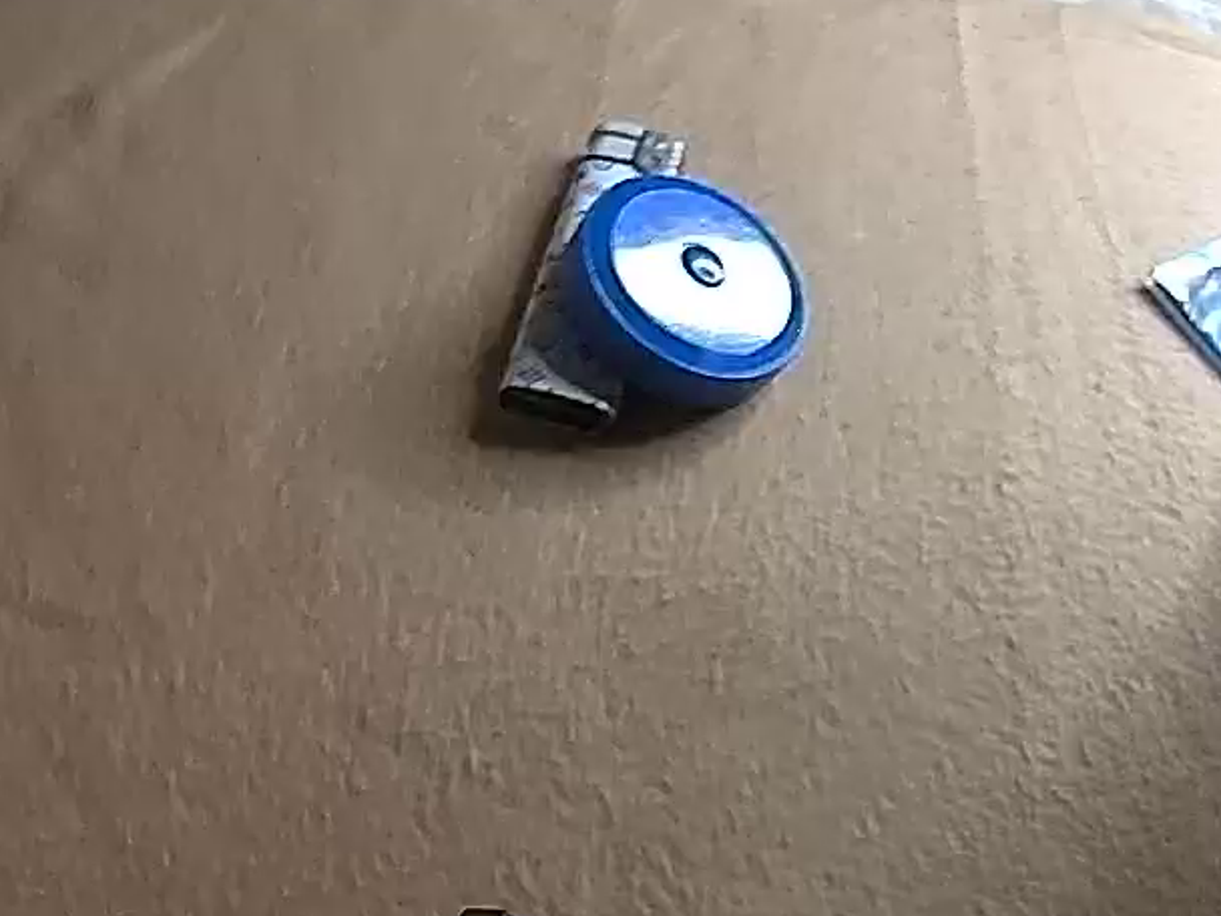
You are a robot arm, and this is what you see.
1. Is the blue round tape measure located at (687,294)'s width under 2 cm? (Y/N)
N.
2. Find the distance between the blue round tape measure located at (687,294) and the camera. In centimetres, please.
22.8 cm.
